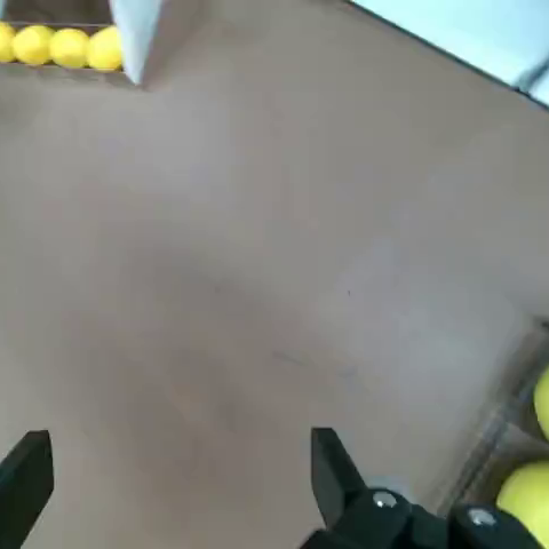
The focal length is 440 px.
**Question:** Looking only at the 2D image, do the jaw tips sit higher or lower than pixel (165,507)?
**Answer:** In the 2D image, the jaw tips appear higher than pixel (165,507).

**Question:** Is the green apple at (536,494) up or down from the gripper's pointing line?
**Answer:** Move down.

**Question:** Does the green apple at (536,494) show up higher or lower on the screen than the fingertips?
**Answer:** In the frame, the green apple at (536,494) appears lower than the fingertips.

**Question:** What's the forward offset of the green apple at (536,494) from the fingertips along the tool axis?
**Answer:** 8.5in in the pointing direction.

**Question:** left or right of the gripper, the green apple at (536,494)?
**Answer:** Should be right.

